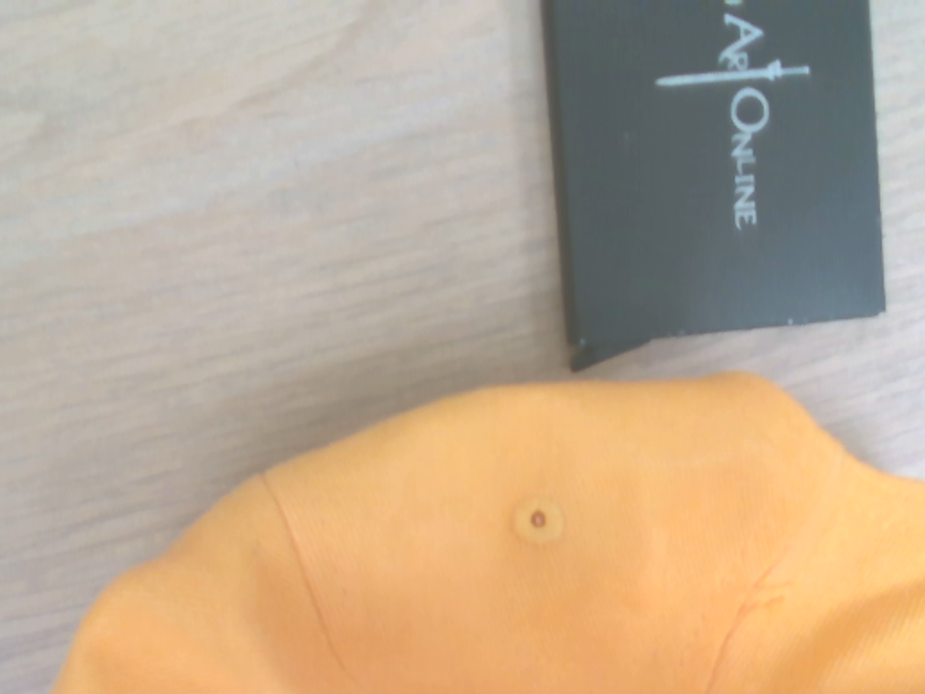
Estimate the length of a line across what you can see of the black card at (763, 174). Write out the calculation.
Physical span ~ 6.0 cm
Endpoints: (556, 185), (876, 168)
Span in the image = sqrt((876 - 556)**2 + (185 - 168)**2) = 320 px
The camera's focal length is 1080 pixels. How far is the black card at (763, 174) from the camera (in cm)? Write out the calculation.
Depth = focal length * physical span / span in the image = 1080 * 6.0 / 320 = 20.2 cm
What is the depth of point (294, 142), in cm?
20.2
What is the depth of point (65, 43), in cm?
19.7
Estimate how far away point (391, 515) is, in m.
0.176
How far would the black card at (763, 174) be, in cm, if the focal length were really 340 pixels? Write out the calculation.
Depth = focal length * physical span / span in the image = 340 * 6.0 / 320 = 6.4 cm
